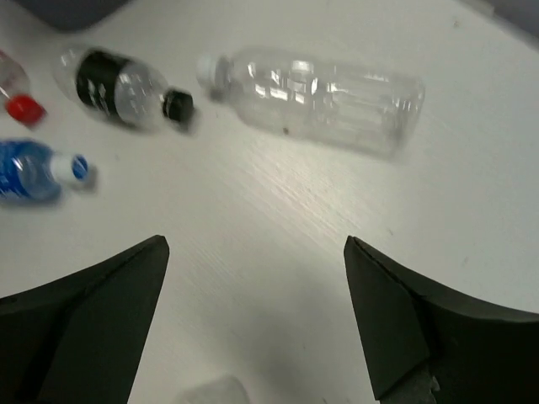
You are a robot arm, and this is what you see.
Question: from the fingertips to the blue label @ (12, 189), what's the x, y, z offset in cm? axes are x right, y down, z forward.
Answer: [-24.6, -3.3, 16.9]

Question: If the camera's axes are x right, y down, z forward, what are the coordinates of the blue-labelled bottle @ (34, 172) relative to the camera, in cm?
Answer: [-23.3, -3.5, 32.3]

